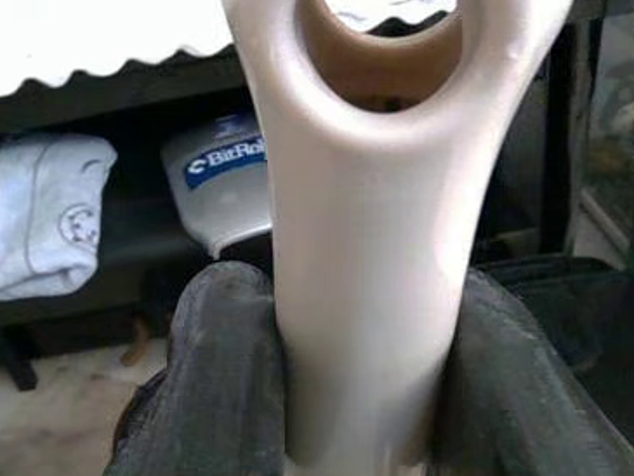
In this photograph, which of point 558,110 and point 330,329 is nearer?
point 330,329

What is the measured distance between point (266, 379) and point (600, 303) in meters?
0.945

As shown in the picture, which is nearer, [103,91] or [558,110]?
[103,91]

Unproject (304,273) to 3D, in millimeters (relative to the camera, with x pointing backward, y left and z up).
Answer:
(-72, 1, -4)

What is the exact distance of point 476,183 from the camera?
0.216ft

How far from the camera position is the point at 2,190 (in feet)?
2.731

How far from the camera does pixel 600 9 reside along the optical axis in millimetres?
789

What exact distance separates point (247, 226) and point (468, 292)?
71.1 cm

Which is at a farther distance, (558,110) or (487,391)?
(558,110)

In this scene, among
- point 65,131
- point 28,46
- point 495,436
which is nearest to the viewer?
point 495,436

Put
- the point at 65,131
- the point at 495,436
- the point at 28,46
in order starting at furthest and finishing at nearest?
1. the point at 65,131
2. the point at 28,46
3. the point at 495,436

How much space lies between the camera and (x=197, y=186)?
848 mm

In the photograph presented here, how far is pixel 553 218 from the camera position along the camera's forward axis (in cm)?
107.6

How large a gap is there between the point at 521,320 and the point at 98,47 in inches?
29.69

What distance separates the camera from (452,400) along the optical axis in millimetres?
79

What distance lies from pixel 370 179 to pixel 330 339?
0.020 metres

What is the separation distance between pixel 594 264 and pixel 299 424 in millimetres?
995

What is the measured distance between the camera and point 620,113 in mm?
1394

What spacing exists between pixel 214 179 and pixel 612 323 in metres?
0.536

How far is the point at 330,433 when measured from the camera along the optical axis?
0.084 metres

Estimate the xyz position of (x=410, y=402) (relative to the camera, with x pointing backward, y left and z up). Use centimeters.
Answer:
(-8.1, -1.1, -1.9)

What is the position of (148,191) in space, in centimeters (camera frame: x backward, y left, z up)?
(-89.7, 21.6, 5.8)

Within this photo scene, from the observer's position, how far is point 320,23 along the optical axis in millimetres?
67
